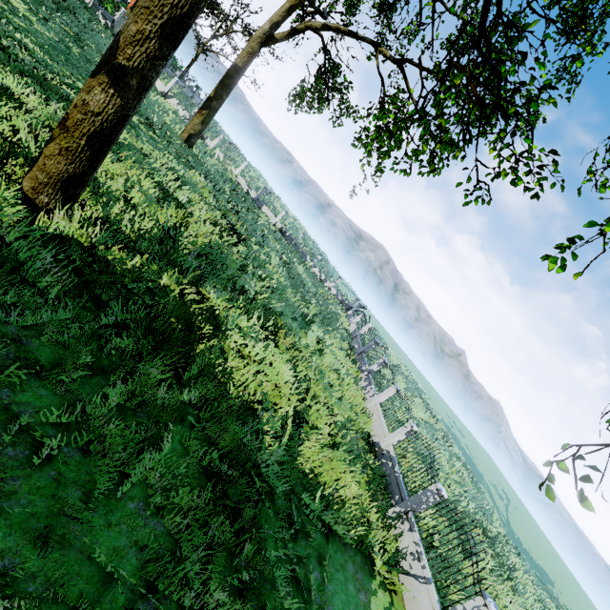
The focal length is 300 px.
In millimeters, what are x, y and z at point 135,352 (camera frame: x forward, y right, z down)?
(6410, -3556, 992)

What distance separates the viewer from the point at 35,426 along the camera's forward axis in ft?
14.0

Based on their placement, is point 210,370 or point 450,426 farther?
point 450,426

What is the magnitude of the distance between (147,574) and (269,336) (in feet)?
27.4

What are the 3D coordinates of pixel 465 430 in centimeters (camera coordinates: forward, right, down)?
(6925, 3646, 2846)

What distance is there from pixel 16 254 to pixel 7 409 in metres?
3.23

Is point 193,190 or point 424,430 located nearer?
point 193,190

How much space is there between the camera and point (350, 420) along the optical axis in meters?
14.0

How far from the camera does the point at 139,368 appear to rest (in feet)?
20.5

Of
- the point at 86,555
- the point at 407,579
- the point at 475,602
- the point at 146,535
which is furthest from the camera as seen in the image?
the point at 407,579

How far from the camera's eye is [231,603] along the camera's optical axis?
480 cm

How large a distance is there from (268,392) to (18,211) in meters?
7.44

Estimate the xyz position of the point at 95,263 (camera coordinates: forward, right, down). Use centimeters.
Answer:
(735, -504, -100)

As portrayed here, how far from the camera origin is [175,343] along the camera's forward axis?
7121 mm

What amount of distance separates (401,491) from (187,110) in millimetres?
43178

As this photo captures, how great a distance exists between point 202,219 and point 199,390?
968 centimetres

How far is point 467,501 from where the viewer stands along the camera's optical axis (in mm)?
22031

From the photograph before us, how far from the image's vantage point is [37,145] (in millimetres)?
7930

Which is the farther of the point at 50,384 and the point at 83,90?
the point at 83,90

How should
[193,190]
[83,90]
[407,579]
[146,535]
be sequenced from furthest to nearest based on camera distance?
[193,190], [407,579], [83,90], [146,535]

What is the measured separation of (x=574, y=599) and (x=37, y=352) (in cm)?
5879

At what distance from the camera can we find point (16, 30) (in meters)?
12.0

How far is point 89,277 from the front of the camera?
644 centimetres
